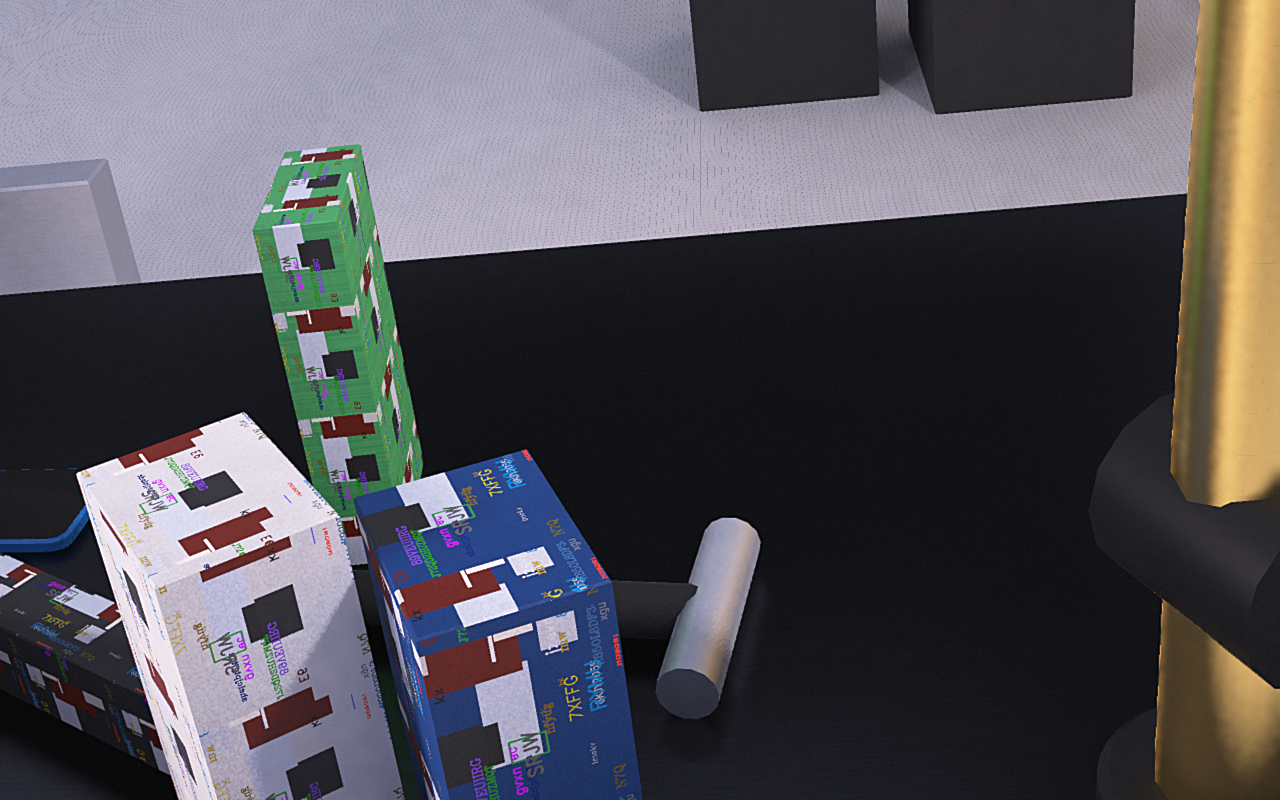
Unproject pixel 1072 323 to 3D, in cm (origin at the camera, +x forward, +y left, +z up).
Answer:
(99.2, -24.4, 4.3)

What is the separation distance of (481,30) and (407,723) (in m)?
3.15

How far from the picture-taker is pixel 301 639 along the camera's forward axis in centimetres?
59.3

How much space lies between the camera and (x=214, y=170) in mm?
3128

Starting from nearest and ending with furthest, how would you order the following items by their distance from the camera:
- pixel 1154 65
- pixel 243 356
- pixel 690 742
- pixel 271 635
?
pixel 271 635 → pixel 690 742 → pixel 243 356 → pixel 1154 65

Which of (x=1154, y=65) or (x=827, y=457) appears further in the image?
(x=1154, y=65)

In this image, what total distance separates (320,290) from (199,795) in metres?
0.24

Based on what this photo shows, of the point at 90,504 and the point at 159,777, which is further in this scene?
the point at 159,777

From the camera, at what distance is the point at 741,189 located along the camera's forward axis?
2.80 metres

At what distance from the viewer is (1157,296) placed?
1.01 meters

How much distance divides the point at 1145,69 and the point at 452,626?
2.76 m

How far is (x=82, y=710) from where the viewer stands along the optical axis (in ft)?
2.49

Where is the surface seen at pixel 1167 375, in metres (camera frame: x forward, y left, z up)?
(0.931, -0.279, 0.013)

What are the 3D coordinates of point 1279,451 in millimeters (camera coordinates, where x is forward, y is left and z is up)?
(524, -190, -15)

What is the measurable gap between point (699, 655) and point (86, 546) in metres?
0.35

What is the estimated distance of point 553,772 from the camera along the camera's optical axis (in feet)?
1.93

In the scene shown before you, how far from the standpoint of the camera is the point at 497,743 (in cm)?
57.3

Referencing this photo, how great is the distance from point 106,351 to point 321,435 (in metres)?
0.33

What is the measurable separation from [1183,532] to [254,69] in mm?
3285

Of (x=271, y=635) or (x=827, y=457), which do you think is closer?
(x=271, y=635)

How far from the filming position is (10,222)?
2.40 meters

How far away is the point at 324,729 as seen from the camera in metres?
0.61

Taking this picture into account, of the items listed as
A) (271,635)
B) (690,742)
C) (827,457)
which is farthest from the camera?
(827,457)
